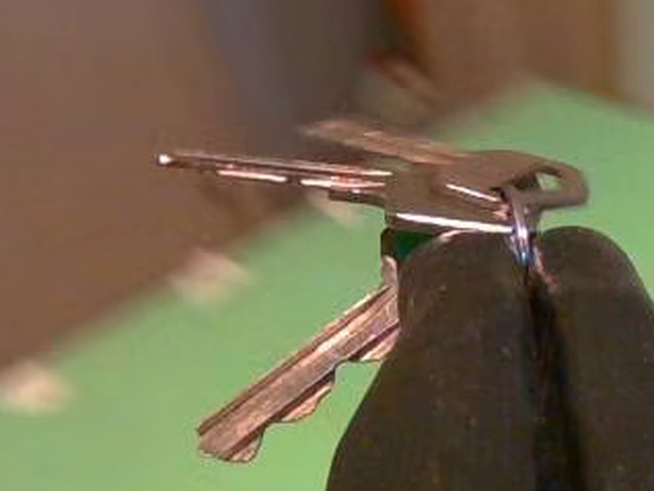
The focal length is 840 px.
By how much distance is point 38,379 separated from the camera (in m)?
0.56

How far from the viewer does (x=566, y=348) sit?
0.07 metres

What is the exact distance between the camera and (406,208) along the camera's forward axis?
4.31 inches

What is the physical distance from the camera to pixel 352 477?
0.214ft

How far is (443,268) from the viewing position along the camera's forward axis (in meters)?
0.09

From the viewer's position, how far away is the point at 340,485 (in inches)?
2.59

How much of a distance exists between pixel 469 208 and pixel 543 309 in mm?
31

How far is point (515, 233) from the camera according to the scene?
9.9 centimetres

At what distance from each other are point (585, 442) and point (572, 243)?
31 mm

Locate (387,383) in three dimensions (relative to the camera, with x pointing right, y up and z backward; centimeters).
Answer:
(0.5, -1.1, -7.0)

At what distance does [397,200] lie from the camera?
0.367 feet

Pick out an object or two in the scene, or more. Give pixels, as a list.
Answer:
- keys (385, 233)

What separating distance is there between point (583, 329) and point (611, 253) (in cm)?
1.8

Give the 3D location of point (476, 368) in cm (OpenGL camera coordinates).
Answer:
(1.2, -1.0, -6.8)
